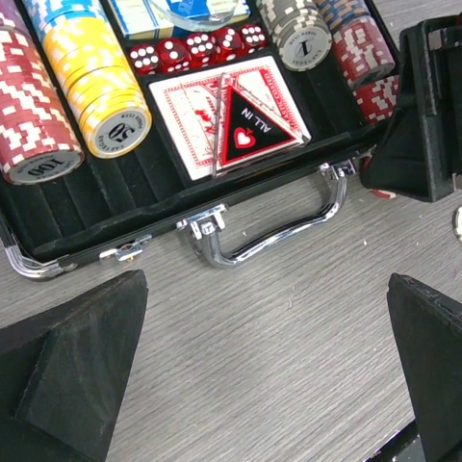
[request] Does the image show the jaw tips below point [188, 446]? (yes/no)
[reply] No.
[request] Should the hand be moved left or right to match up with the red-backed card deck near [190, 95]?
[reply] It's left for the red-backed card deck near [190, 95].
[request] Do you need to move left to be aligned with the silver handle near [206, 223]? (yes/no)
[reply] yes
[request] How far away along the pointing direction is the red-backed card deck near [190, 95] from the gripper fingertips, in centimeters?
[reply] 15.0 cm or so.
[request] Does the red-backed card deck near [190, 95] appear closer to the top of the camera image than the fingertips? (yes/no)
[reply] Yes.
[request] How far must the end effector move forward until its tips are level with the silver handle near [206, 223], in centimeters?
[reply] Close to 7.5 cm.
